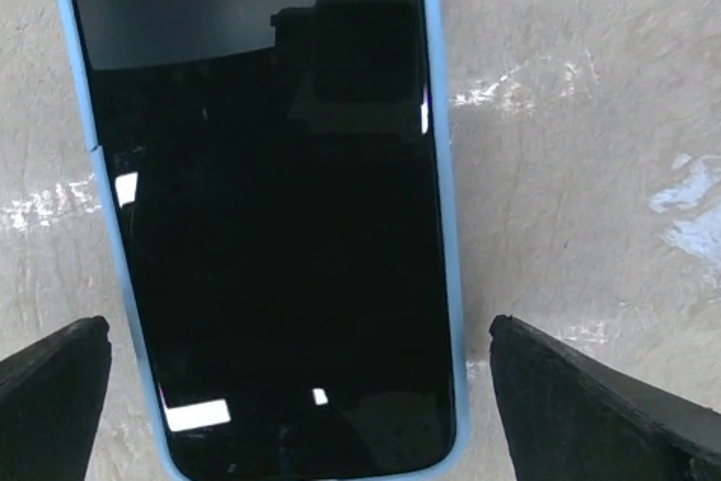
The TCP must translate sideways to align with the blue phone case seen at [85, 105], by 0.043 meters left.
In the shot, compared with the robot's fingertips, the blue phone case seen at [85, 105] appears higher.
